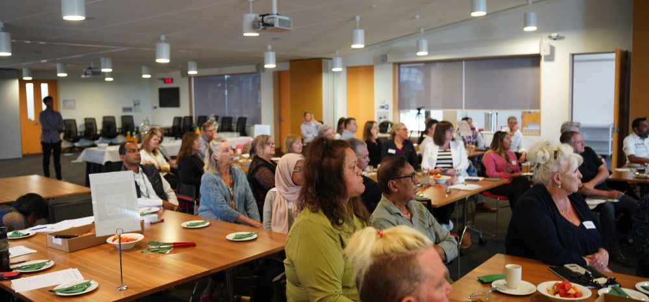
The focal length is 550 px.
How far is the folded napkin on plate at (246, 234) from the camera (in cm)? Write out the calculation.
Edges: (232, 236), (257, 234)
True size ≈ 15.9 cm
Apparent size = √((257 - 232)² + (236 - 234)²) = 25 px
Depth = focal length · true size / apparent size = 550 · 15.9 / 25 = 349.8 cm
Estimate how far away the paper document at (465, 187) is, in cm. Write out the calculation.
Edges: (448, 187), (481, 187)
True size ≈ 33.0 cm
Apparent size = 481 - 448 = 33 px
Depth = focal length · true size / apparent size = 550 · 33.0 / 33 = 550.0 cm
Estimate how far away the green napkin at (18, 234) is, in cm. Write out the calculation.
Edges: (8, 235), (29, 233)
True size ≈ 14.3 cm
Apparent size = √((29 - 8)² + (235 - 233)²) = 21 px
Depth = focal length · true size / apparent size = 550 · 14.3 / 21 = 374.5 cm
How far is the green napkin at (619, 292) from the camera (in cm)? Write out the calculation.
Edges: (609, 290), (630, 297)
True size ≈ 9.2 cm
Apparent size = √((630 - 609)² + (297 - 290)²) = 22 px
Depth = focal length · true size / apparent size = 550 · 9.2 / 22 = 230.0 cm
